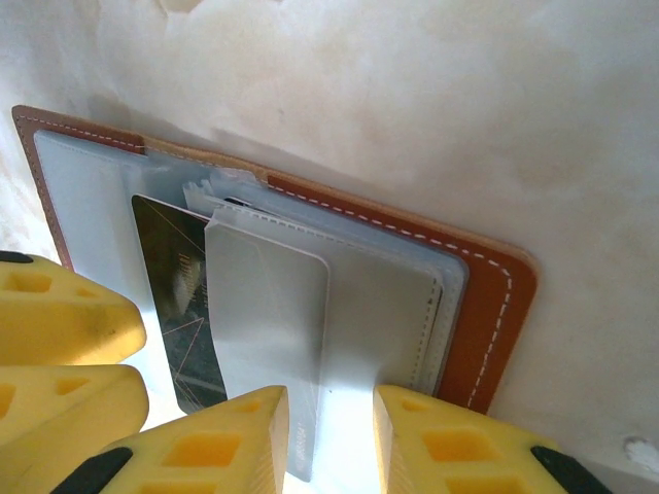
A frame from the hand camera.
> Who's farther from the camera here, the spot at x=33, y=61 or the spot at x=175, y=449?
the spot at x=33, y=61
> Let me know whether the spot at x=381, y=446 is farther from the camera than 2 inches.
yep
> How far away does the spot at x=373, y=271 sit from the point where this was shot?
about 3.0 inches
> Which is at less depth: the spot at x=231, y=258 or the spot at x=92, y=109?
the spot at x=231, y=258
